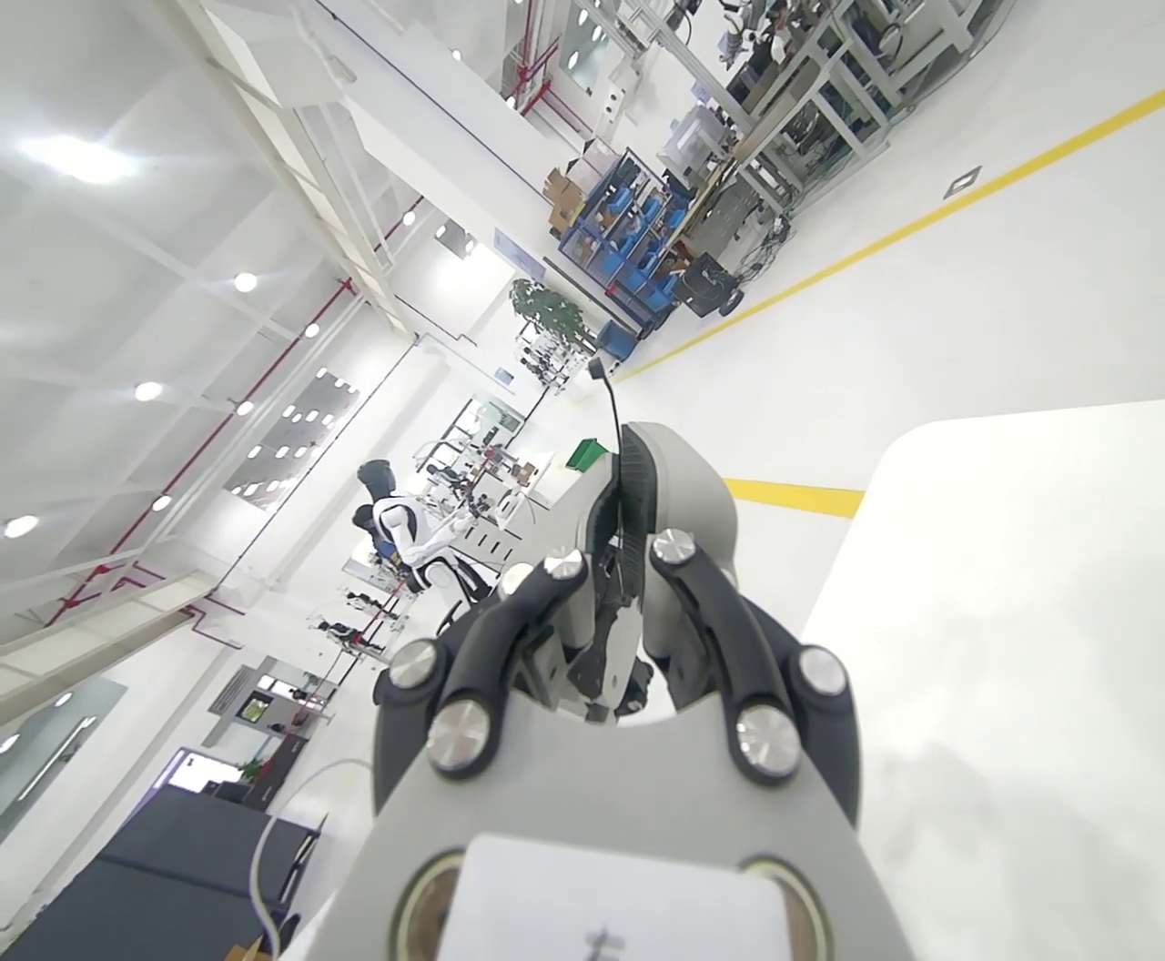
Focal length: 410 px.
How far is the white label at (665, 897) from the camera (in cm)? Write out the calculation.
Actual span ≈ 3.7 cm
Endpoints: (454, 897), (781, 897)
Apparent span = 781 - 454 = 327 px
Depth = focal length × actual span / apparent span = 410 × 3.7 / 327 = 4.6 cm
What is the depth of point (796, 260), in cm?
287.9
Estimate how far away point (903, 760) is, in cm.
28.9
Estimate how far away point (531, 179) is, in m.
4.311
